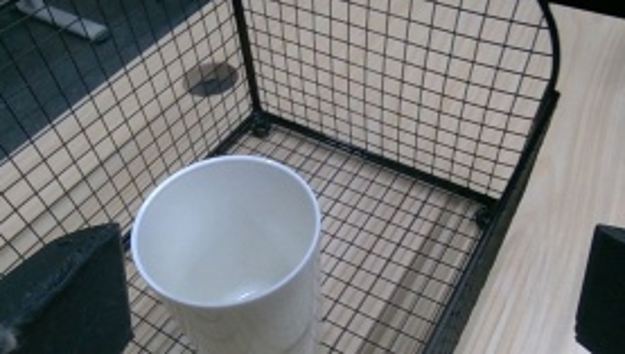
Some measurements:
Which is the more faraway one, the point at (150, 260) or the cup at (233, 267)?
the cup at (233, 267)
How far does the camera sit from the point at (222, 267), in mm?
259 millimetres
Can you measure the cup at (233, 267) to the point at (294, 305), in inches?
3.5 inches
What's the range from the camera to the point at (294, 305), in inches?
7.2 inches
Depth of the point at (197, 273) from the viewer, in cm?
24.2 centimetres
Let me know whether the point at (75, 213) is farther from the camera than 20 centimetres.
yes
